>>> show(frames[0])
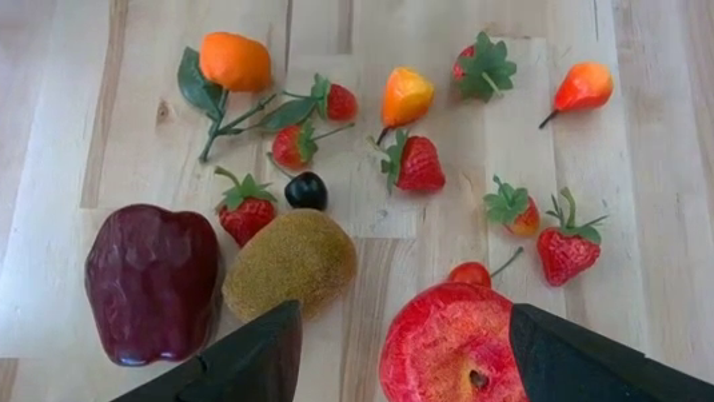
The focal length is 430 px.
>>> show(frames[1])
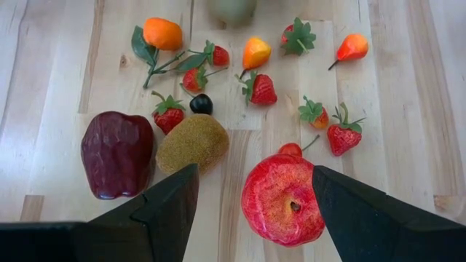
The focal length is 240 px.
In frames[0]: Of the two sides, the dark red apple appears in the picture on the left.
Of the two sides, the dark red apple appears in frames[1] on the left.
